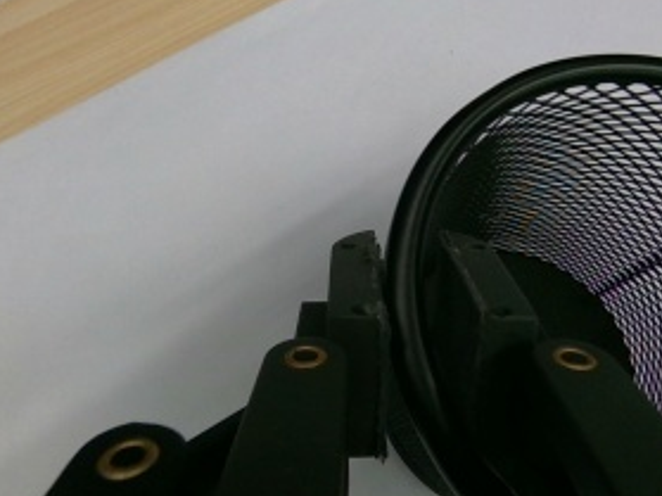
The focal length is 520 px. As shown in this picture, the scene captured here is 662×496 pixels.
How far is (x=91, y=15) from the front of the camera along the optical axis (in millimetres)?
248

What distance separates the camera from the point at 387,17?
0.729 ft

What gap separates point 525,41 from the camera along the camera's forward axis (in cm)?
21.6

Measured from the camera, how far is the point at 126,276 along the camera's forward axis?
0.603ft

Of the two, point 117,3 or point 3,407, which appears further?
point 117,3

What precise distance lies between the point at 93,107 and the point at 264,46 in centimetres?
7.3

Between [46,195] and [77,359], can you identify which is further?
[46,195]

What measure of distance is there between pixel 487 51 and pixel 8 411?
0.222 metres

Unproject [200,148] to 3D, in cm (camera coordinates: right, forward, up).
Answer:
(-5.0, 20.1, 3.8)

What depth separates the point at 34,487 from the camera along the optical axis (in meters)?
0.162

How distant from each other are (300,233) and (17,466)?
0.373ft

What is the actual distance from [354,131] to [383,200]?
3.2 centimetres

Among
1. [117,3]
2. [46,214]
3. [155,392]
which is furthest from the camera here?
[117,3]

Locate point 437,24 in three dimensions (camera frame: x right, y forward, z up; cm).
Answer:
(4.7, 22.0, 9.7)

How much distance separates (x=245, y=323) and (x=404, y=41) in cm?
13.5

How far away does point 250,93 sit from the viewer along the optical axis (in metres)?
0.210

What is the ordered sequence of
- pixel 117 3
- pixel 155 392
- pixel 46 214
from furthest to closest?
pixel 117 3, pixel 46 214, pixel 155 392

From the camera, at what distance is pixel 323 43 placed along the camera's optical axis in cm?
21.8

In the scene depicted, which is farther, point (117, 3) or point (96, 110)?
point (117, 3)

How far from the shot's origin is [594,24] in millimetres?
218

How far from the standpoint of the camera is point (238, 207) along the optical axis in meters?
0.192

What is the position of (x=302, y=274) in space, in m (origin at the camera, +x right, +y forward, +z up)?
(-0.010, 0.182, -0.009)
